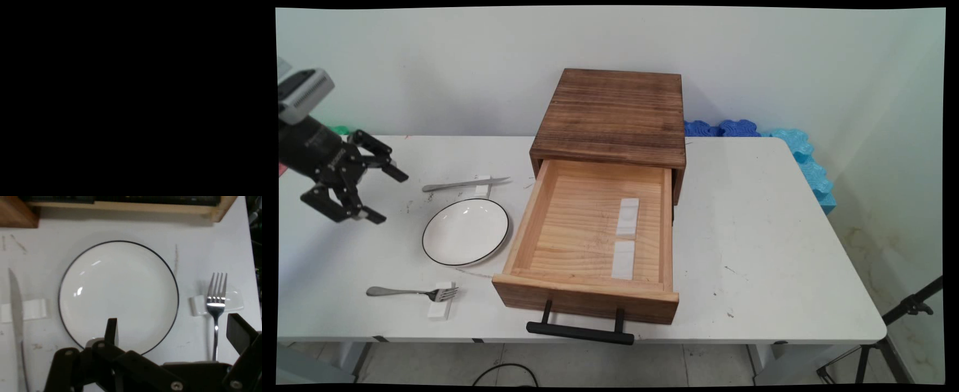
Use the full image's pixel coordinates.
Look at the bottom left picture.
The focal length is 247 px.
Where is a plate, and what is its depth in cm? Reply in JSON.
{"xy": [118, 296], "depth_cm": 40.3}
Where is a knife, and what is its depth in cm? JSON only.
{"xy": [16, 318], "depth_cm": 39.4}
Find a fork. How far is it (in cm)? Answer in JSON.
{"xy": [216, 306], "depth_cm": 38.8}
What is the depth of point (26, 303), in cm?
39.3
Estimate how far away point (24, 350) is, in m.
0.398
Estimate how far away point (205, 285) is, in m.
0.408
